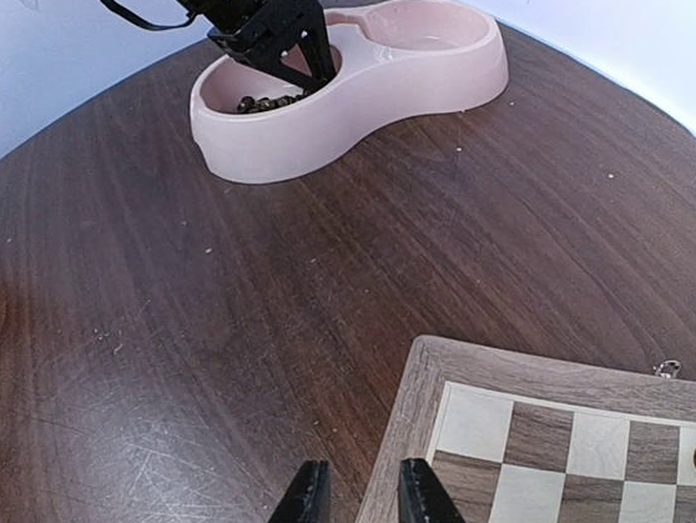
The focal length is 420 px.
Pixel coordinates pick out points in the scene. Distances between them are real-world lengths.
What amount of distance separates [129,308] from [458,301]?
0.716 ft

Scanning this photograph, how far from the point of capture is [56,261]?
304mm

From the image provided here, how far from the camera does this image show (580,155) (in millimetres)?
294

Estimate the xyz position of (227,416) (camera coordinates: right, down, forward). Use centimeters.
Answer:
(-6.7, 8.5, 21.7)

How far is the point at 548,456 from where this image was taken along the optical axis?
0.161 metres

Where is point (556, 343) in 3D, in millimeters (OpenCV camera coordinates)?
(117, 47, 215)

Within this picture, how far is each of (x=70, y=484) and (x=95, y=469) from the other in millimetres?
23

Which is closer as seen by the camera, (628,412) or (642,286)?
(628,412)

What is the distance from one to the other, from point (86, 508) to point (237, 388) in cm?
12.6

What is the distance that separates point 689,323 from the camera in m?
0.204

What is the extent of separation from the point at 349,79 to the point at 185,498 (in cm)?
29.7

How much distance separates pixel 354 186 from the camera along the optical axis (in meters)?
0.302

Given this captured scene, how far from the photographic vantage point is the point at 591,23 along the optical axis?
14.12 inches

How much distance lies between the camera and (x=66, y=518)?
0.606 feet

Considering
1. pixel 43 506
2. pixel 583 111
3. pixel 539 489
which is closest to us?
pixel 539 489

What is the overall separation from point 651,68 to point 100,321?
54.5 cm

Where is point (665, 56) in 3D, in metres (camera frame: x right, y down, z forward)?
(0.315, -0.202, 0.303)

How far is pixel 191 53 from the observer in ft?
1.593

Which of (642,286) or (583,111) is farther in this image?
(583,111)

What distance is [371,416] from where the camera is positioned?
209 mm

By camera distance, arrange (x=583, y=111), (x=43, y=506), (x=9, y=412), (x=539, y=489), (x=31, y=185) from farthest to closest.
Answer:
(x=31, y=185)
(x=583, y=111)
(x=9, y=412)
(x=43, y=506)
(x=539, y=489)

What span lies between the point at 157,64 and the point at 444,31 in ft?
1.213

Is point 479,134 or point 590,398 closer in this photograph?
point 590,398
